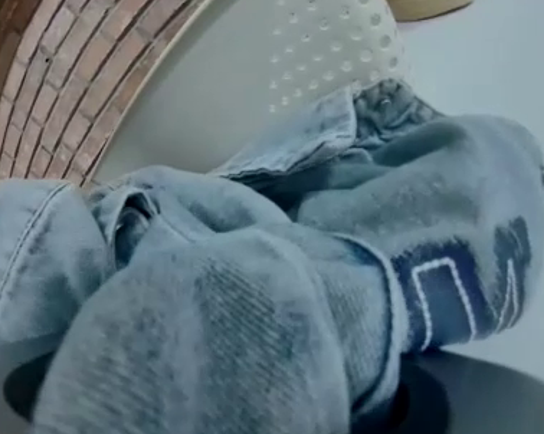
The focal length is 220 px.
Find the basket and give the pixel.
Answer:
(321, 16)

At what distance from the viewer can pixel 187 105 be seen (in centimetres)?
37.7

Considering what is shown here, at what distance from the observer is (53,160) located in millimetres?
406

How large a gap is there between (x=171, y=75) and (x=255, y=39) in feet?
0.612

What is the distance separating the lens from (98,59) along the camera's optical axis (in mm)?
310

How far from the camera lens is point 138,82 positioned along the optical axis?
37.1cm

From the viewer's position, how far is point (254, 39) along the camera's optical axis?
0.276m

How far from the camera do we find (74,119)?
368 millimetres

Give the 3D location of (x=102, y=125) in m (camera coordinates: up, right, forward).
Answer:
(0.230, -0.395, 0.402)

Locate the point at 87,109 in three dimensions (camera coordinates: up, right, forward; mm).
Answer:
(265, -421, 366)

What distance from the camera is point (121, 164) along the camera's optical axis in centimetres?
47.6

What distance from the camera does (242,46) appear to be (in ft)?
0.942
